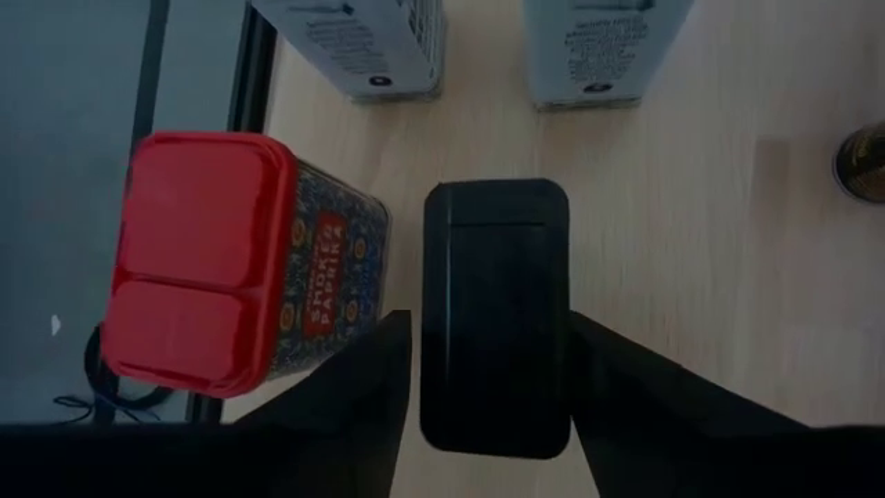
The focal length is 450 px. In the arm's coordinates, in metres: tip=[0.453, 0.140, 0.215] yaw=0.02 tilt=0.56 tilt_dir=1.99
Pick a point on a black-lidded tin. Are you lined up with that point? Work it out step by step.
Black-lidded tin: at (494, 318)
Where the gripper would land: (487, 332)
Error right in the picture ~ 0.005 m
Error up in the picture ~ 0.003 m
Picture right, in the arm's axes = (cos(yaw), sin(yaw)) = (cos(0.02), sin(0.02)) = (1.000, 0.020)
Picture up, in the arm's axes = (-sin(yaw), cos(yaw)) = (-0.020, 1.000)
Move = error right * picture right + error up * picture up = 0.005 * (1.000, 0.020) + 0.003 * (-0.020, 1.000) = (0.005, 0.003) m
Goal = tip + move = (0.453, 0.140) + (0.005, 0.003) = (0.458, 0.143) m
Length of the move = sqrt(0.005**2 + 0.003**2) = 0.006 m
Lined up (within 0.02 m)? 0.006 < 0.02, so yes
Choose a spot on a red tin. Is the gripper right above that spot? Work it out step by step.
Red tin: at (227, 263)
Where the gripper would land: (487, 332)
Error right in the picture ~ -0.061 m
Error up in the picture ~ 0.016 m
Picture right, in the arm's axes = (cos(yaw), sin(yaw)) = (cos(0.02), sin(0.02)) = (1.000, 0.020)
Picture up, in the arm's axes = (-sin(yaw), cos(yaw)) = (-0.020, 1.000)
Move = error right * picture right + error up * picture up = -0.061 * (1.000, 0.020) + 0.016 * (-0.020, 1.000) = (-0.061, 0.015) m
Goal = tip + move = (0.453, 0.140) + (-0.061, 0.015) = (0.392, 0.155) m
Length of the move = sqrt((-0.061)**2 + 0.015**2) = 0.063 m
Lined up (within 0.02 m)? 0.063 >= 0.02, so no
